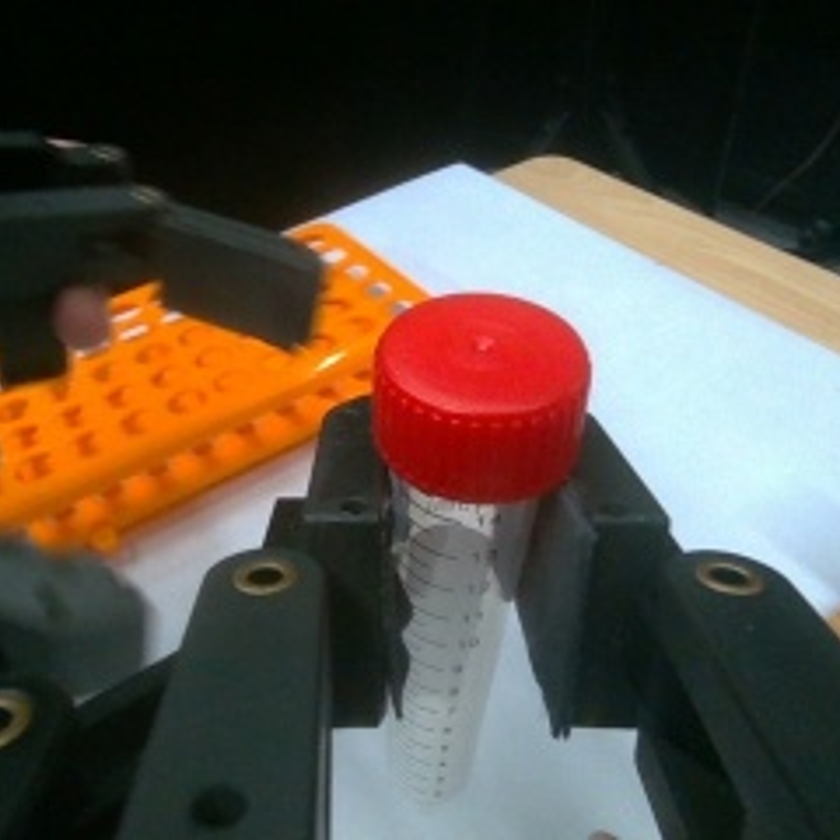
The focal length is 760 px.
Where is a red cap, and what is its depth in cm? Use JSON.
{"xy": [484, 358], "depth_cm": 6.3}
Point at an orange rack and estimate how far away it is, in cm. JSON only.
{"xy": [173, 407], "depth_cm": 33.9}
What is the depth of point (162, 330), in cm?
37.8
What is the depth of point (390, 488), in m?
0.069
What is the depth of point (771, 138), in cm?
139.0
